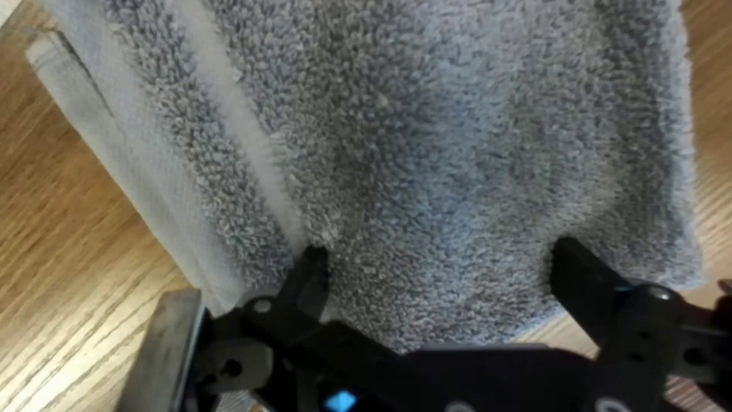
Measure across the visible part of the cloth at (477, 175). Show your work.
True size ≈ 19.9 cm
Endpoints: (110, 175), (694, 175)
Size in the image = 694 - 110 = 584 px
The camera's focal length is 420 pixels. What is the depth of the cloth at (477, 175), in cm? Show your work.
Depth = focal length × true size / size in the image = 420 × 19.9 / 584 = 14.3 cm
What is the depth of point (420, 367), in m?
0.08
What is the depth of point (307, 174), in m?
0.15
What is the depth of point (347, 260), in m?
0.15
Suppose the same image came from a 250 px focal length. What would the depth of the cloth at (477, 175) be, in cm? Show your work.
Depth = focal length × true size / size in the image = 250 × 19.9 / 584 = 8.5 cm
